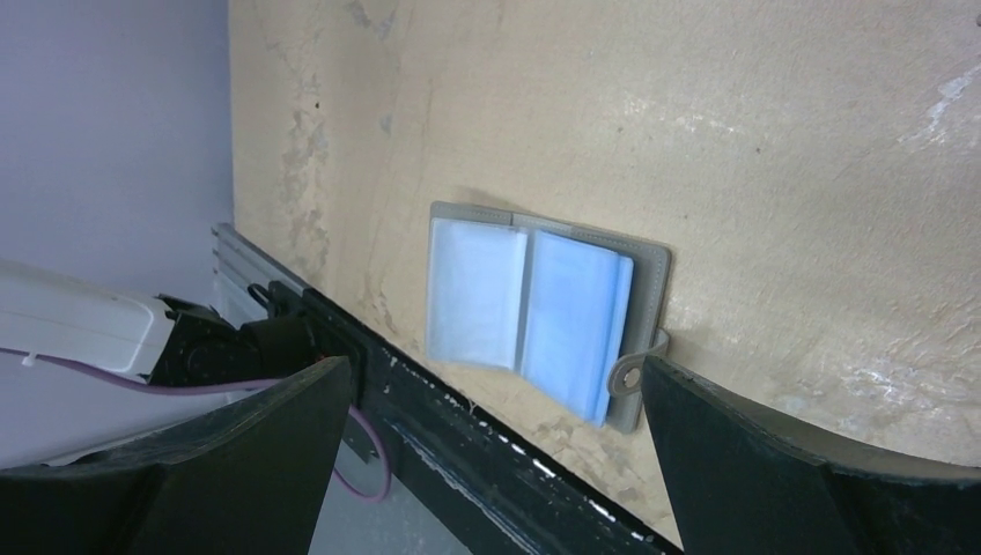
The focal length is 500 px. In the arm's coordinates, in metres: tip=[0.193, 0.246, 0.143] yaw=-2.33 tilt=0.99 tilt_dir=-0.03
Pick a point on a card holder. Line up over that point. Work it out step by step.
Card holder: at (544, 305)
Going straight down, the gripper lands at: (693, 310)
Offset right in the image: about -0.085 m
Offset up in the image: about -0.008 m
Image right, in the arm's axes = (cos(yaw), sin(yaw)) = (cos(-2.33), sin(-2.33)) = (-0.688, -0.725)
Image up, in the arm's axes = (-sin(yaw), cos(yaw)) = (0.725, -0.688)
Move = offset right * image right + offset up * image up = -0.085 * (-0.688, -0.725) + (-0.008) * (0.725, -0.688) = (0.053, 0.067) m
New position = tip + move = (0.193, 0.246) + (0.053, 0.067) = (0.246, 0.313) m
Distance to move = sqrt(0.053^2 + 0.067^2) = 0.085 m
Already lined up (within 0.02 m)? 0.085 >= 0.02, so no
